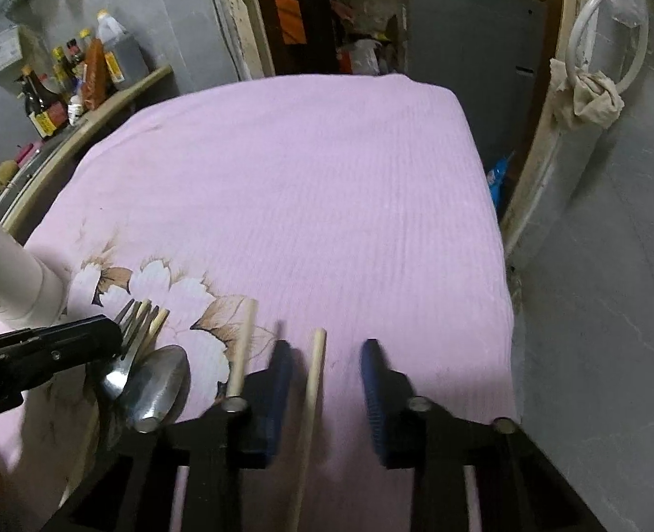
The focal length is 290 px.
Need depth of the pink cloth at [320, 192] from the camera. No need to be exact. From the look of it, the pink cloth at [320, 192] is 7 in from the camera.
which is deeper the spoon at [160, 390] or the point at [513, 261] Of the spoon at [160, 390] and the point at [513, 261], the one farther from the camera is the point at [513, 261].
What distance separates the point at [505, 88] from the camera? No need to be exact. The point at [505, 88] has a depth from the camera of 28 in.
What distance separates the point at [434, 138] from the camera? No need to be exact. The distance between the lens and the point at [434, 138] is 8 in.
What depth would a depth sensor at the camera report for the point at [378, 198]? No need to be exact. The image puts the point at [378, 198] at a depth of 7 in.
How much extra depth does the point at [414, 120] have over the point at [376, 518]? No need to be exact. Relative to the camera, the point at [414, 120] is deeper than the point at [376, 518] by 6 in.
i need the depth for the point at [440, 326]
No need to be exact. From where the picture was taken, the point at [440, 326] is about 5 in away.
Can you measure the spoon at [160, 390] to the point at [440, 326]? No need to be exact. The spoon at [160, 390] and the point at [440, 326] sit about 5 in from each other.
